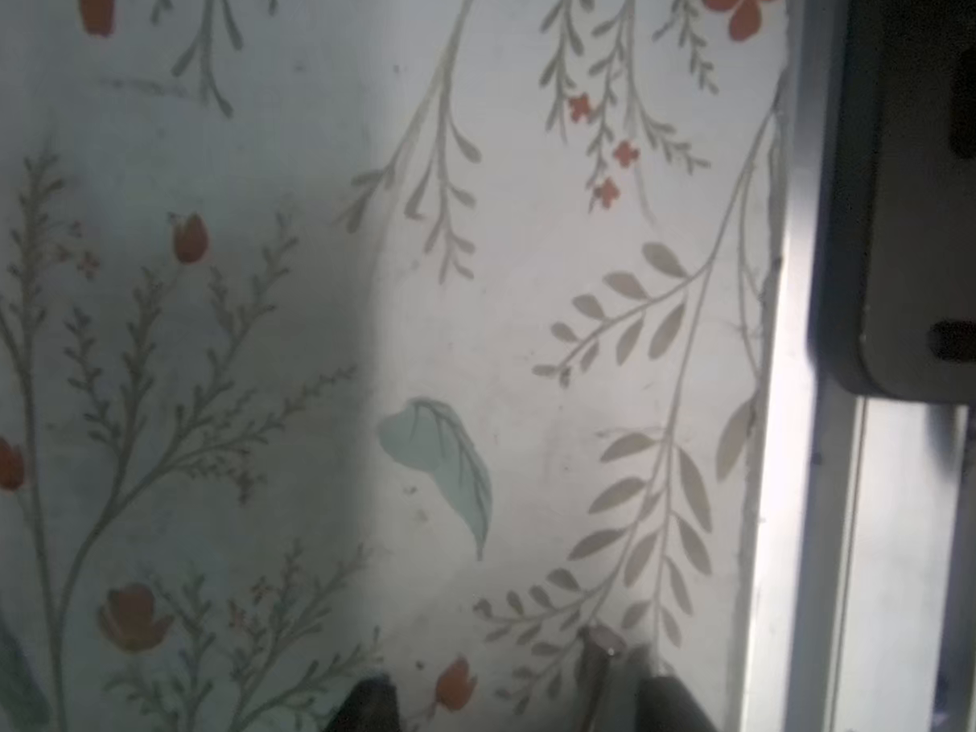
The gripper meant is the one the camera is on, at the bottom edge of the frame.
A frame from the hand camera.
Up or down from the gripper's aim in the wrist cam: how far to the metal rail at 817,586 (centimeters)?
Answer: 1.4 centimetres up
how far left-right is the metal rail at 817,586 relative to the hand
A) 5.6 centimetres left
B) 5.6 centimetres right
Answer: B)
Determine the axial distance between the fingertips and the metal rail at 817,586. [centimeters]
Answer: 1.2 centimetres
